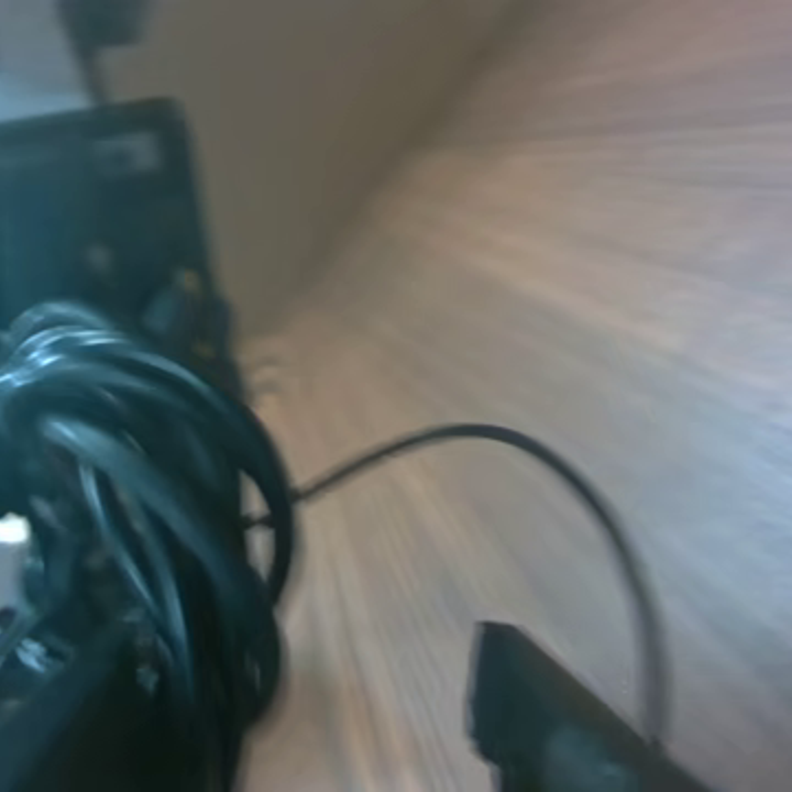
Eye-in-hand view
1. Before grasping the coil located at (139, 476), should you move the gripper right?
no
2. Based on the wrist camera, what up or down move of the end effector aligns it with the coil located at (139, 476)?
2.0 cm up
3. Compute the depth of the coil located at (139, 476) in camera coordinates.
roughly 9.9 cm
